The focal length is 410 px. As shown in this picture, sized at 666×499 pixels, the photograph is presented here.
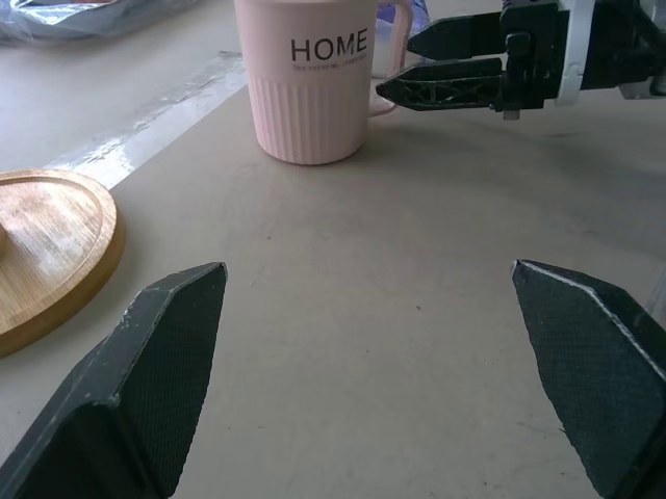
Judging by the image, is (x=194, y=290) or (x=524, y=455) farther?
(x=524, y=455)

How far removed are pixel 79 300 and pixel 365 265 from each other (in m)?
0.14

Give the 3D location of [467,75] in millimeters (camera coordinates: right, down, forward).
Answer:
(74, -98, 227)

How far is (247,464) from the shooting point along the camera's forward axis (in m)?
0.14

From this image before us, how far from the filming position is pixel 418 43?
294 mm

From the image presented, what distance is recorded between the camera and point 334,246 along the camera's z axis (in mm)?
215

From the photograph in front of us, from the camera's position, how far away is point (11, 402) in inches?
6.16

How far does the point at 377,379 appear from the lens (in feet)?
0.54

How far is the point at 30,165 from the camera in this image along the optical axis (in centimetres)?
26.5

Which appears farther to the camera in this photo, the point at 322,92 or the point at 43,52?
the point at 43,52

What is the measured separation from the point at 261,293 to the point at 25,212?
0.14 metres

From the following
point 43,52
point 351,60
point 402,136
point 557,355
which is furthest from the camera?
point 43,52

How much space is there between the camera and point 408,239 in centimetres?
21.8

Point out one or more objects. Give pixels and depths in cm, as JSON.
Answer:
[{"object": "mug", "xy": [313, 84], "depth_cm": 22.4}]

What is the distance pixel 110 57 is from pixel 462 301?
38.8 centimetres

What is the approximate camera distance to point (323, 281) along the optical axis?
0.654 ft

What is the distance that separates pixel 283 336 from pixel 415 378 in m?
0.06

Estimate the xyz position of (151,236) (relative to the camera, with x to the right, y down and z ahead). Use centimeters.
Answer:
(-9.8, -0.8, 22.0)
